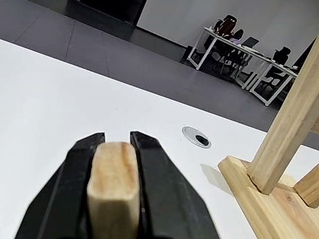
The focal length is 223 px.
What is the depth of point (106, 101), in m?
0.400
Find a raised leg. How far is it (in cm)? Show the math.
Location: (114, 199)
Opposite edges: (91, 222), (138, 222)
Size in the image = 138 - 91 = 47 px
True size ≈ 1.2 cm
Depth = focal length × true size / size in the image = 223 × 1.2 / 47 = 5.7 cm
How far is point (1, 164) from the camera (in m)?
0.207
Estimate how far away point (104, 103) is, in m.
0.390
